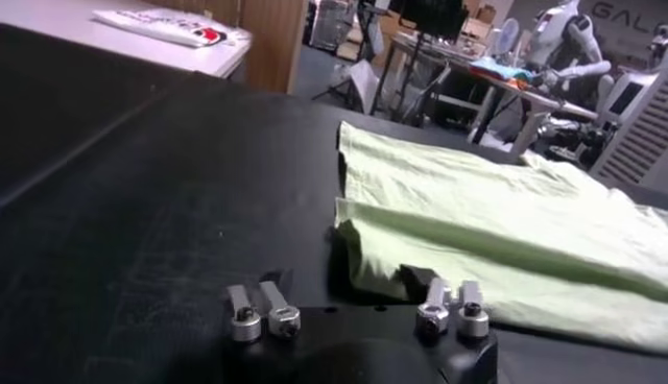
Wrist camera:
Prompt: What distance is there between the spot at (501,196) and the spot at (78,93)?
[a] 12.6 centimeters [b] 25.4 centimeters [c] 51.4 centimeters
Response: [c]

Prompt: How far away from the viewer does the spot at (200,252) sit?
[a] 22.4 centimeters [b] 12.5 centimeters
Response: [a]

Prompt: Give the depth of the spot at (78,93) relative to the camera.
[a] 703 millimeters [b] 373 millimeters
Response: [b]

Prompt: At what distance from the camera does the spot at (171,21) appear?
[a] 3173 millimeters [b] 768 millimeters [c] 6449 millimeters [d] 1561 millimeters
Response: [b]

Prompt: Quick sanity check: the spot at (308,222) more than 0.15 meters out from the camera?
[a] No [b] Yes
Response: [b]

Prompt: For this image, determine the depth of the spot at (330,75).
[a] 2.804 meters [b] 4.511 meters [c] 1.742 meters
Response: [b]

